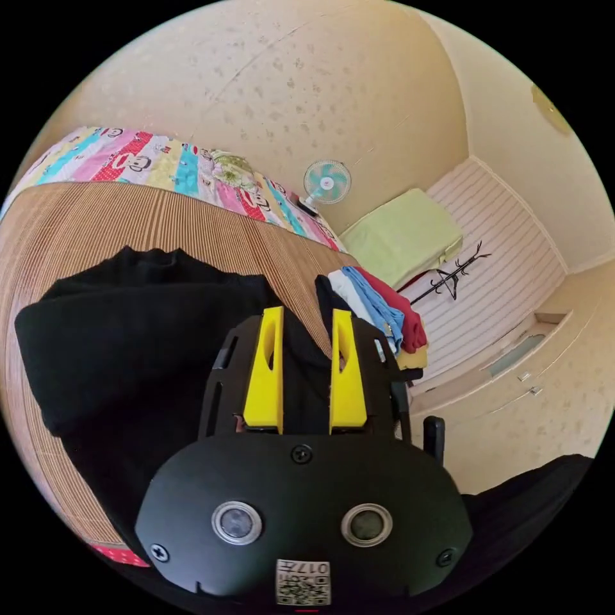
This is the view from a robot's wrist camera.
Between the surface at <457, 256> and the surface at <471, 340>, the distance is 3.6 ft.
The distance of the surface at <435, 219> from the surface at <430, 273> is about 2.3 ft.
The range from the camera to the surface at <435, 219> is 5.6 ft.
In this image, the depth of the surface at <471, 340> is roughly 5.8 ft.
